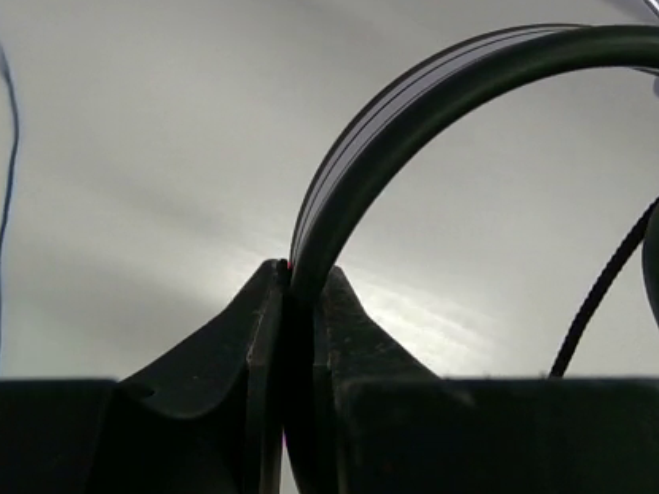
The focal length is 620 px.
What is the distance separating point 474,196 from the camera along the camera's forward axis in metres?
0.43

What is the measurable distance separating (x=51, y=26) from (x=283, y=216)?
17.8 cm

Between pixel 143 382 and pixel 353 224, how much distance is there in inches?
2.10

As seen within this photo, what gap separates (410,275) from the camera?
408 mm

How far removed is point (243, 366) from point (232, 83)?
330mm

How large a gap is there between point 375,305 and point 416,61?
17.9cm

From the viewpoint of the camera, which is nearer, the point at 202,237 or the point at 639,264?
the point at 202,237

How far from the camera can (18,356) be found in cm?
32.3

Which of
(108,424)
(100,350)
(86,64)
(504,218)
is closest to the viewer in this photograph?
(108,424)

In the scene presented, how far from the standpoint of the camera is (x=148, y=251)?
1.164 ft

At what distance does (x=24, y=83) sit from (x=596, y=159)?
404 millimetres

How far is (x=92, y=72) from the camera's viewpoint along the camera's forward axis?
36.1 centimetres

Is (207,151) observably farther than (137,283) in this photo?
Yes

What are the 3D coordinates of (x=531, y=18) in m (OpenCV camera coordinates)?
(0.160, -0.182, 0.482)

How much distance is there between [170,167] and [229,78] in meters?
0.07

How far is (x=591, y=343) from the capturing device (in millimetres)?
444

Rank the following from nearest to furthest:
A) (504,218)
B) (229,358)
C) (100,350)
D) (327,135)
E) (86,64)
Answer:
(229,358) → (100,350) → (86,64) → (327,135) → (504,218)

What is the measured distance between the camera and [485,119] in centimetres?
44.9

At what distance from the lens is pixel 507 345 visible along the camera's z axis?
0.42 m

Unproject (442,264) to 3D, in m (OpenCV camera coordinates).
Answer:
(0.075, 0.011, 0.417)

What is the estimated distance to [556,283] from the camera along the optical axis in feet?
1.46

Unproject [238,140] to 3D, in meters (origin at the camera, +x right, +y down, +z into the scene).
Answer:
(-0.056, -0.067, 0.384)
